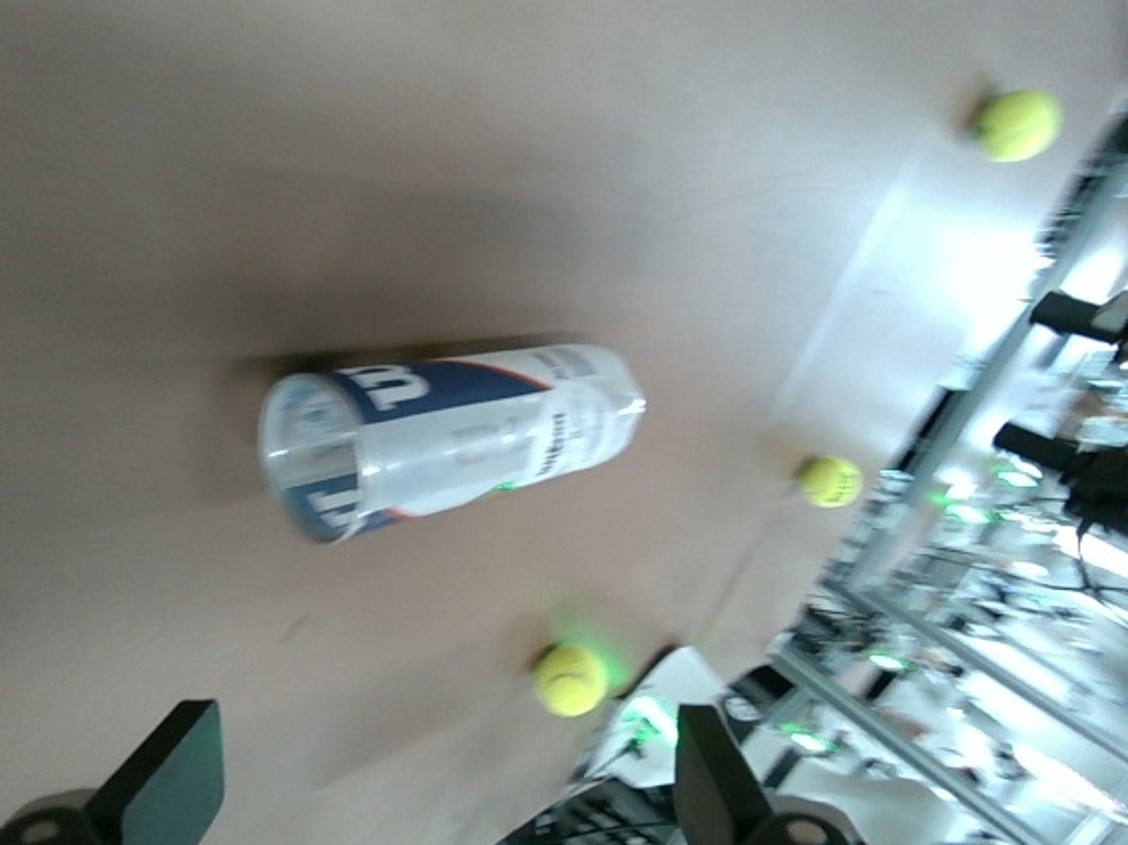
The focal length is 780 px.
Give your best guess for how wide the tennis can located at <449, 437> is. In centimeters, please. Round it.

7 cm or so.

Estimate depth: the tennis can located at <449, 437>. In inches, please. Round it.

14 in, roughly.

